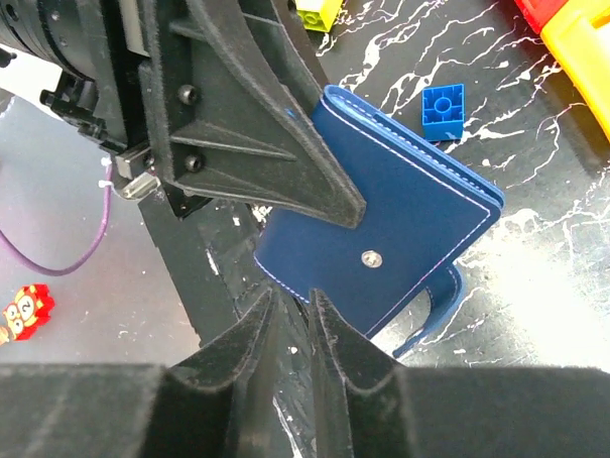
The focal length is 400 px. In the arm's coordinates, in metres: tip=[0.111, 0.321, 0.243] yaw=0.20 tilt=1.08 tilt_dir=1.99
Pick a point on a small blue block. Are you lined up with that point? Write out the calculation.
Small blue block: at (443, 103)
Where the gripper would land if it went straight down: (389, 310)
Error right in the picture ≈ 0.057 m
Error up in the picture ≈ 0.168 m
Picture right, in the arm's axes = (cos(yaw), sin(yaw)) = (cos(0.20), sin(0.20)) = (0.980, 0.199)
Picture up, in the arm's axes = (-sin(yaw), cos(yaw)) = (-0.199, 0.980)
Move = error right * picture right + error up * picture up = 0.057 * (0.980, 0.199) + 0.168 * (-0.199, 0.980) = (0.022, 0.176) m
Goal = tip + move = (0.111, 0.321) + (0.022, 0.176) = (0.133, 0.497) m
Length of the move = sqrt(0.022^2 + 0.176^2) = 0.177 m
Lined up (within 0.02 m)? 0.177 >= 0.02, so no
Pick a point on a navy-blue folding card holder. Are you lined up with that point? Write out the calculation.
Navy-blue folding card holder: at (430, 207)
Where the gripper would land if it went straight down: (389, 310)
Error right in the picture ≈ 0.050 m
Error up in the picture ≈ 0.032 m
Picture right, in the arm's axes = (cos(yaw), sin(yaw)) = (cos(0.20), sin(0.20)) = (0.980, 0.199)
Picture up, in the arm's axes = (-sin(yaw), cos(yaw)) = (-0.199, 0.980)
Move = error right * picture right + error up * picture up = 0.050 * (0.980, 0.199) + 0.032 * (-0.199, 0.980) = (0.043, 0.041) m
Goal = tip + move = (0.111, 0.321) + (0.043, 0.041) = (0.154, 0.362) m
Length of the move = sqrt(0.043^2 + 0.041^2) = 0.059 m
Lined up (within 0.02 m)? 0.059 >= 0.02, so no
